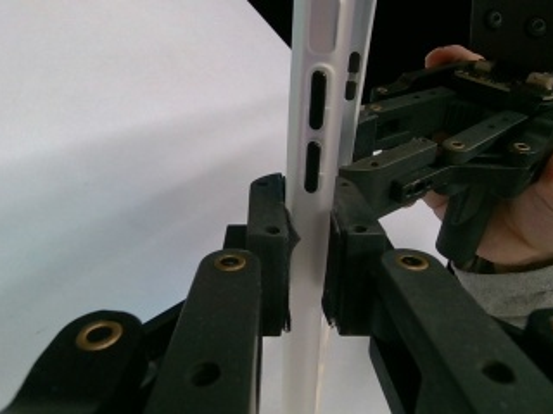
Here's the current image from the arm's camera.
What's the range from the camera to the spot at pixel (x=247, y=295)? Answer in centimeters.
6.6 cm
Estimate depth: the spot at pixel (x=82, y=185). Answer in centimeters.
22.5 cm
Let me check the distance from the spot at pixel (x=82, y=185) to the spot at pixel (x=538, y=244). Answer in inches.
10.6 in
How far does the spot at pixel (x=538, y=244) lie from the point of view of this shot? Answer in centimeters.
21.1 cm
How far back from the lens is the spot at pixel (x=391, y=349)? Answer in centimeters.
7.5 cm
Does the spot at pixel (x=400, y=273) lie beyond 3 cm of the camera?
Yes
